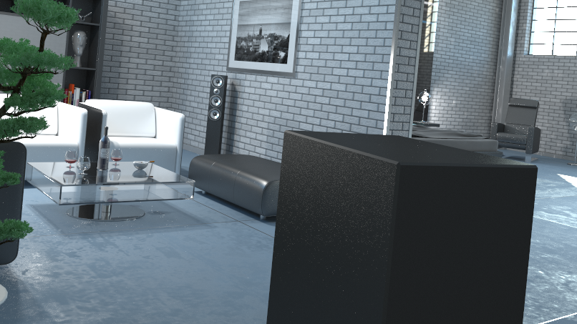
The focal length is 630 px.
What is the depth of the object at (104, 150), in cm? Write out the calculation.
Edges: (106, 126), (103, 170)
Physical span ≈ 32.4 cm
Span in pixels = sqrt((106 - 103)^2 + (170 - 126)^2) = 44 px
Depth = focal length * physical span / span in pixels = 630 * 32.4 / 44 = 463.9 cm
